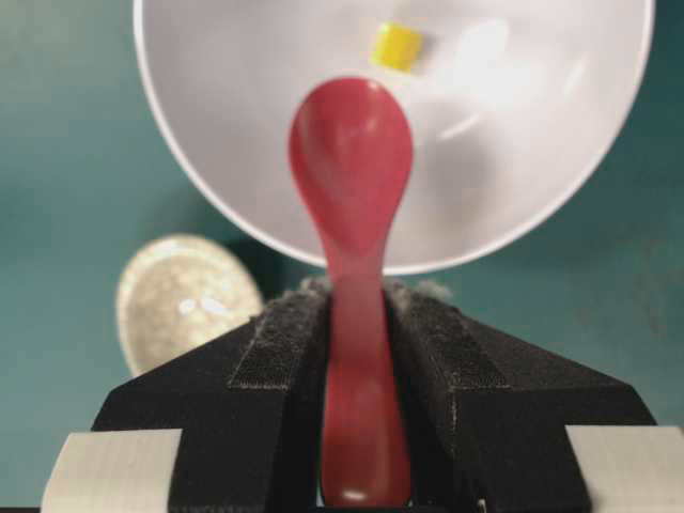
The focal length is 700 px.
* **the yellow hexagonal prism block at [397, 45] → pixel [618, 445] length:** 20 cm
* **depth reading for the yellow hexagonal prism block at [397, 45]:** 25 cm
* **depth at pixel [50, 109]:** 31 cm
* **distance from pixel [50, 109] to pixel [248, 363]:** 26 cm
